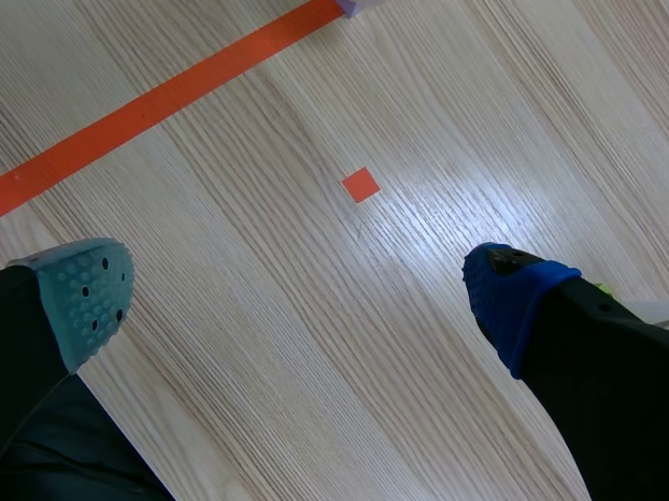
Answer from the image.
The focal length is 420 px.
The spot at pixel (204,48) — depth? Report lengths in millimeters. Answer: 277 mm.
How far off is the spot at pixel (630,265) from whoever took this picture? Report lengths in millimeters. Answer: 333 mm.
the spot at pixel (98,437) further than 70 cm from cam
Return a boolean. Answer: False
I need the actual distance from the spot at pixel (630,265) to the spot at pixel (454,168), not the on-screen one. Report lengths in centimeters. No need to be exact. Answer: 17 cm.
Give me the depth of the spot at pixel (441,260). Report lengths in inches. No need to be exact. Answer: 12 in.
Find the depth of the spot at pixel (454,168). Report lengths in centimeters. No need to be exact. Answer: 31 cm.
